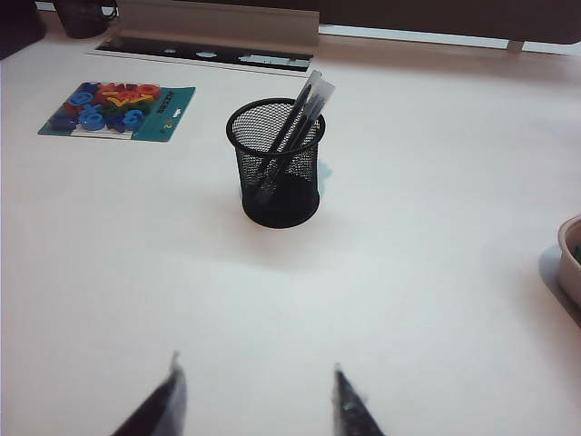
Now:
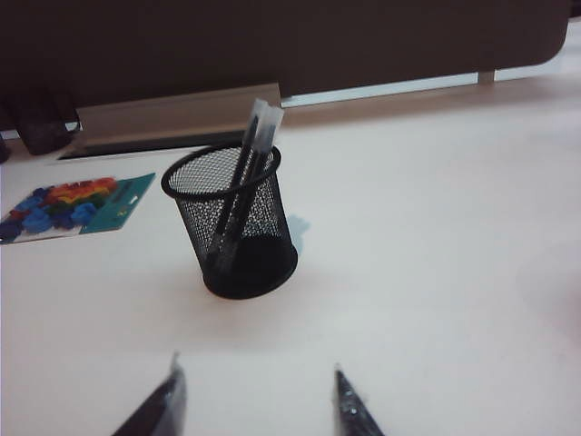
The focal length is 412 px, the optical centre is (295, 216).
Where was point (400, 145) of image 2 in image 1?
[421, 106]
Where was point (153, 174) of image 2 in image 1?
[194, 89]
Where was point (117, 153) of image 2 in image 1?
[155, 54]
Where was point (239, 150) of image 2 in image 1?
[289, 107]
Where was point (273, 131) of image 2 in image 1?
[323, 103]
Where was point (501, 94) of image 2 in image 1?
[524, 68]
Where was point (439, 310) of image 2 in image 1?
[420, 264]
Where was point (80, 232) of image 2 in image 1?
[131, 137]
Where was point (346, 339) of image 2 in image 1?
[348, 273]
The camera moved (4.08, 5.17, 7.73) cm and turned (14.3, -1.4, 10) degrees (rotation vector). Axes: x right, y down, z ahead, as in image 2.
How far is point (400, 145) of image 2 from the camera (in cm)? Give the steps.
Same point in image 1: (421, 106)
Lens distortion: small
Corrected for the turn = (421, 106) rotated by (-14.3, 1.4, -10) degrees = (415, 190)
Parallax in y = 190 - 145 = 45 px
Pixels from centre = 190 - 216 = -26 px
Depth = (focal length × move down - pixels from centre × move ahead) / parallax = (412 × 5.17 - (-26) × 7.73) / 45 = (2130.04 - (-200.98)) / 45 = 2331.02 / 45 = 51.8 cm
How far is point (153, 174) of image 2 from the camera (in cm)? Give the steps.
Same point in image 1: (194, 89)
Lens distortion: small
Corrected for the turn = (194, 89) rotated by (-14.3, 1.4, -10) degrees = (197, 213)
Parallax in x = 197 - 153 = 44 px
Pixels from centre = 197 - 295 = -98 px
Depth = (focal length × move right - pixels from centre × move ahead) / parallax = (412 × 4.08 - (-98) × 7.73) / 44 = (1680.96 - (-757.54)) / 44 = 2438.5 / 44 = 55.4 cm
